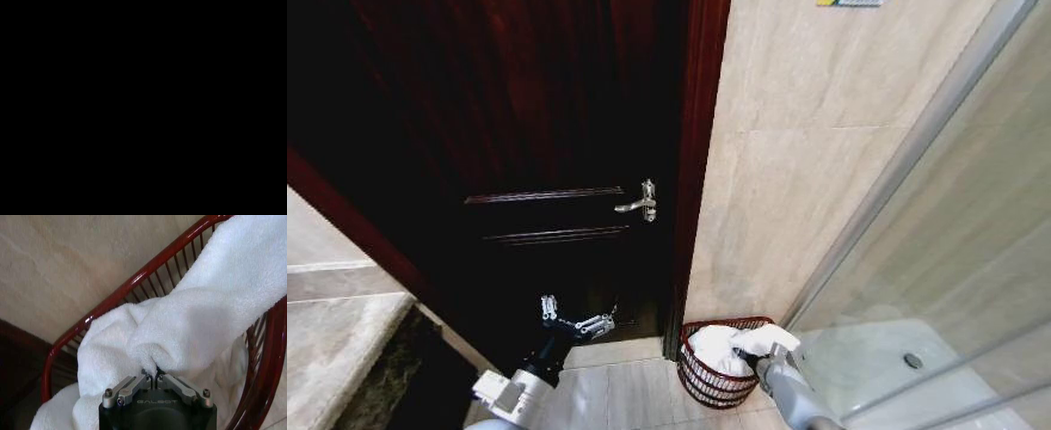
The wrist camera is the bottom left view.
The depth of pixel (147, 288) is 28.5 cm.
